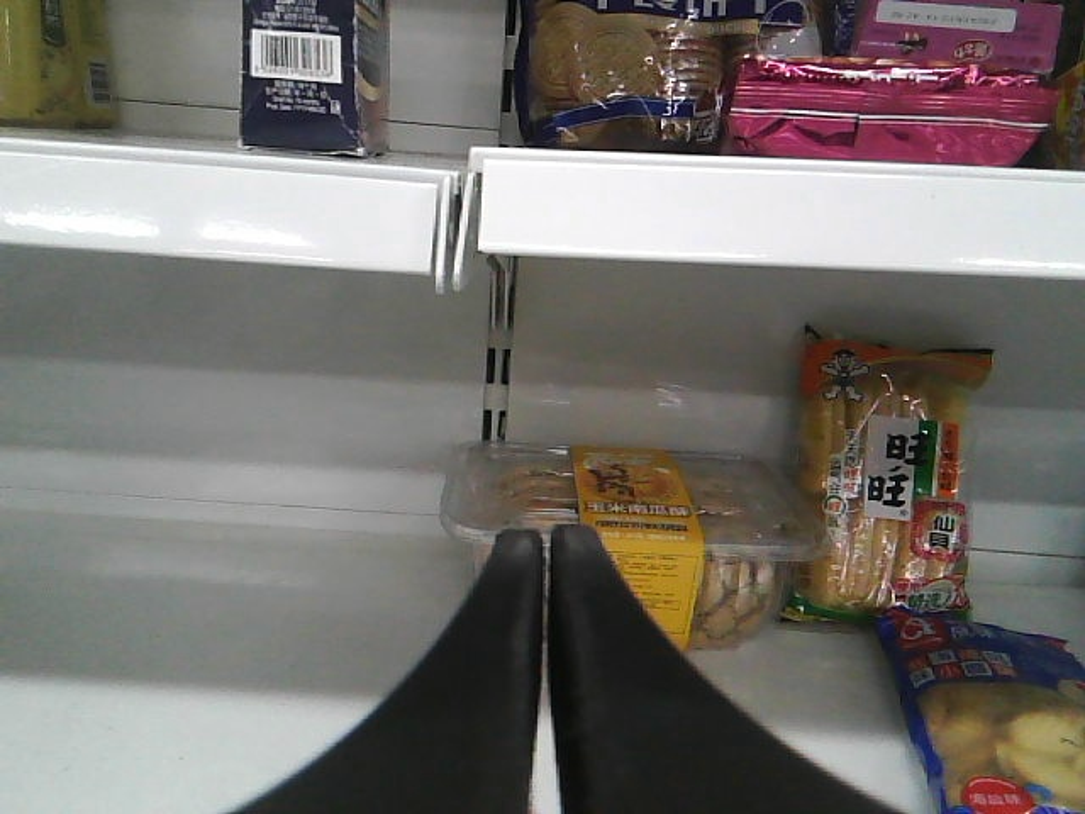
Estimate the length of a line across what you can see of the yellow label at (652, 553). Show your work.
Physical size ≈ 14.9 cm
Edge pixels: (610, 447), (687, 640)
Size in pixels = √((687 − 610)² + (640 − 447)²) = 208 px
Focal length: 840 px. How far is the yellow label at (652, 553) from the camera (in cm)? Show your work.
Distance = focal length × physical size / size in pixels = 840 × 14.9 / 208 = 60.2 cm
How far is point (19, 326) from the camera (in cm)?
62.6
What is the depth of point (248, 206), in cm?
27.3
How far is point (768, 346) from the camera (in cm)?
63.3
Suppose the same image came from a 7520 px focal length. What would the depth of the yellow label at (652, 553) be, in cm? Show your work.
Distance = focal length × physical size / size in pixels = 7520 × 14.9 / 208 = 538.7 cm
